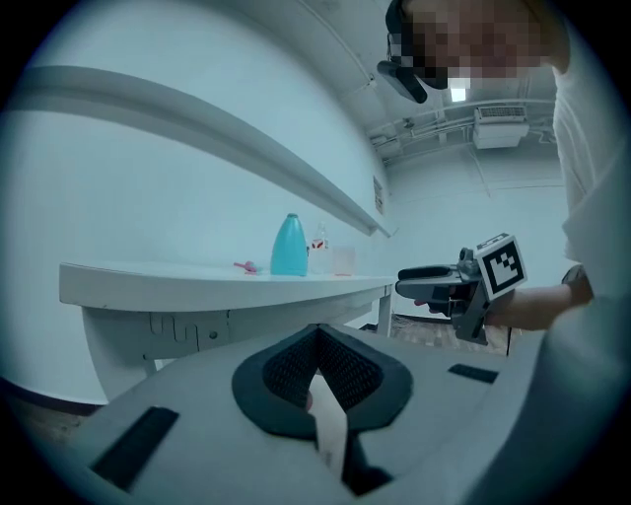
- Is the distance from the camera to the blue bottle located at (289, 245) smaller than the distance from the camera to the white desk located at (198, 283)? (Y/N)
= N
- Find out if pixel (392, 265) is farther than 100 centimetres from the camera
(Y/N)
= Y
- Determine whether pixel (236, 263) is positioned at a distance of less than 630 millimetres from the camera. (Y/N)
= Y
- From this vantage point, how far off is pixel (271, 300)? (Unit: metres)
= 0.136
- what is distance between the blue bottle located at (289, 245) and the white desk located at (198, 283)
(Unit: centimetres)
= 22.1
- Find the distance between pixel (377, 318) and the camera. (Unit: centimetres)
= 197.0
